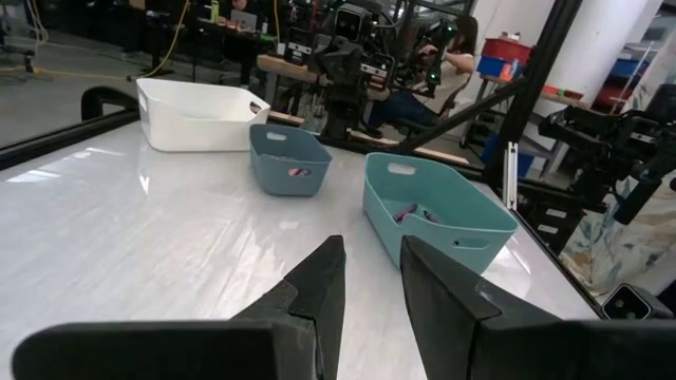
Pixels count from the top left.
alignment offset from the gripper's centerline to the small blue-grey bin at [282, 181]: left: 9.6 cm, down: 9.7 cm
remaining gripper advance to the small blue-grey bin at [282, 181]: 37.4 cm
